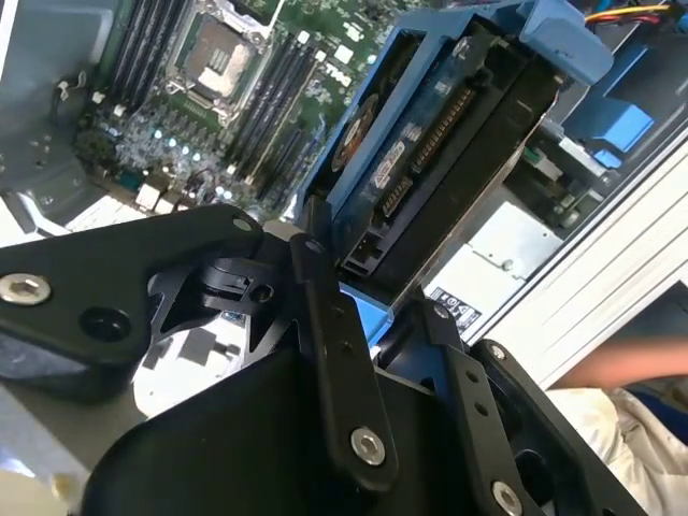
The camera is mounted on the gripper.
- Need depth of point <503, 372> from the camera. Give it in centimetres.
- 10.7 centimetres.
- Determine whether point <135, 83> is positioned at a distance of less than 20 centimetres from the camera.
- No.
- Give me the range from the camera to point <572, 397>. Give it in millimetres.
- 750 millimetres.
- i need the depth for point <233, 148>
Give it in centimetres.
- 42.5 centimetres.
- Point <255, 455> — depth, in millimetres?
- 63 millimetres.
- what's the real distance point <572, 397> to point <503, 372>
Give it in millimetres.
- 772 millimetres.
